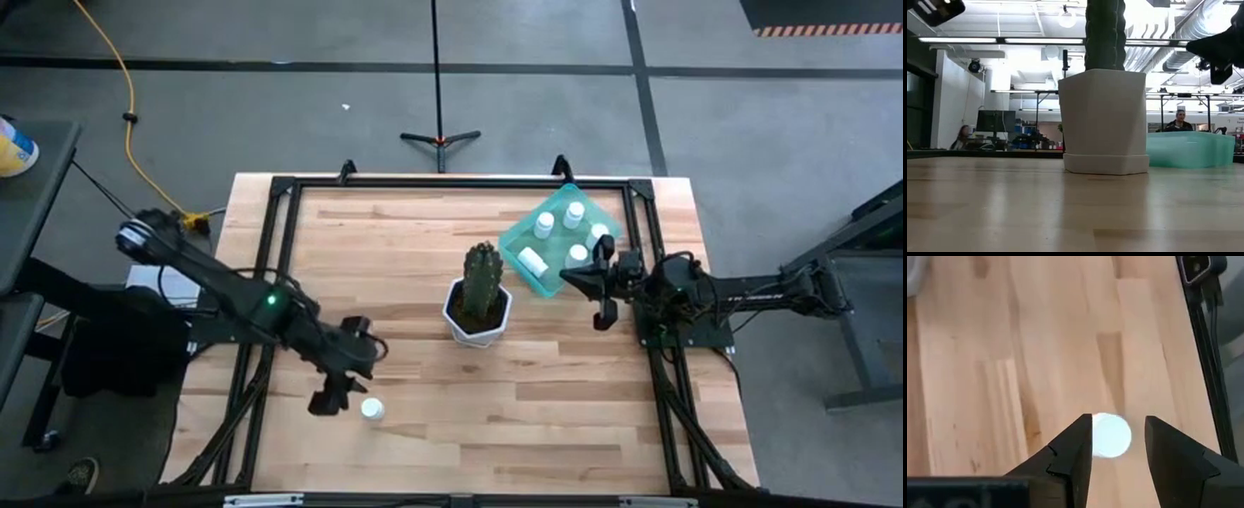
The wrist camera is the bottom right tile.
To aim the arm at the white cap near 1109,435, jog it 0 centimetres left and 6 centimetres down.
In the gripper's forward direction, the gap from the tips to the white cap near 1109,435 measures 10 centimetres.
